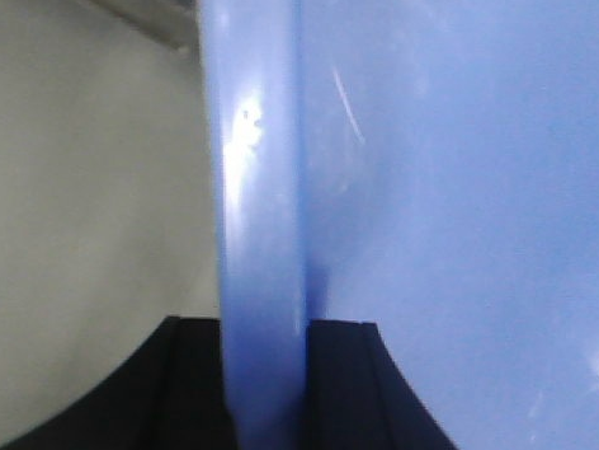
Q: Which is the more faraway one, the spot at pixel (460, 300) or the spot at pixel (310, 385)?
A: the spot at pixel (460, 300)
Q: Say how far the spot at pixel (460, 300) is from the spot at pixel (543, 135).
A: 4.9 centimeters
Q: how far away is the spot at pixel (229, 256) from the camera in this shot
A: 9.0 centimeters
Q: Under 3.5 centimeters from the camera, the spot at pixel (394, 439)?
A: no
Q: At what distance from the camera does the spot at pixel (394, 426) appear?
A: 8.0 centimeters
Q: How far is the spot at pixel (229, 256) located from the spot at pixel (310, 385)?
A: 2.2 centimeters
